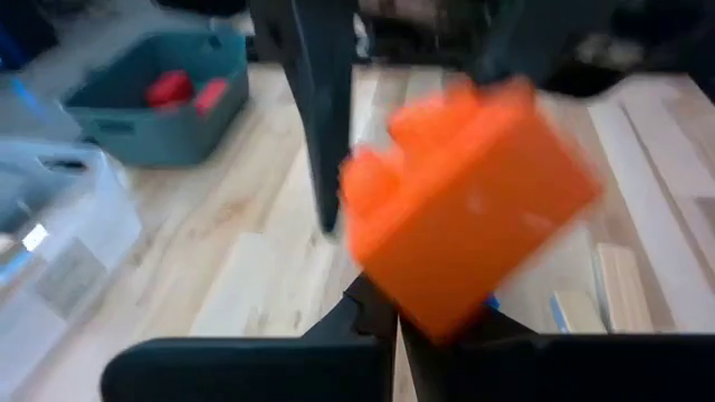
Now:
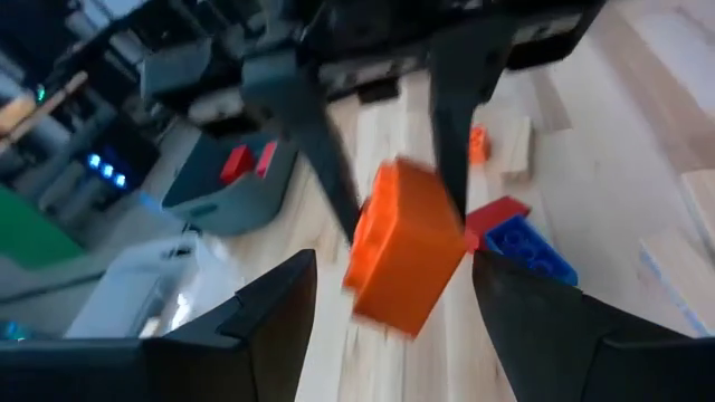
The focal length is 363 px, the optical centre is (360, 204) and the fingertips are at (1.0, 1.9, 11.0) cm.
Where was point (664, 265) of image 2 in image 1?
[568, 316]
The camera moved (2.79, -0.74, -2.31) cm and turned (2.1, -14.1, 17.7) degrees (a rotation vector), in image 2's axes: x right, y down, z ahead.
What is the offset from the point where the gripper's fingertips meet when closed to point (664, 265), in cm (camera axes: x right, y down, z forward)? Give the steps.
Same point in image 1: (568, 316)
Lens distortion: small
Corrected for the turn = (568, 316) rotated by (-2.1, 14.1, -17.7) degrees = (747, 256)
Disparity in x = 747 − 664 = 83 px
Pixels from centre = 747 − 360 = 387 px
Depth = (focal length × move right − pixels from centre × move ahead) ÷ disparity = (363 × 2.79 − 387 × (-2.31)) ÷ 83 = (1012.77 − (-893.97)) ÷ 83 = 1906.74 ÷ 83 = 23.0 cm
Right of the camera ≈ 19.5 cm
Down from the camera ≈ 3.9 cm
From the fingertips = (right, down, depth) − fingertips = (19.5, 3.9, 23.0) − (1.0, 1.9, 11.0) = (18.5, 2.0, 12.0) cm
Is that point where the fingertips would close? no
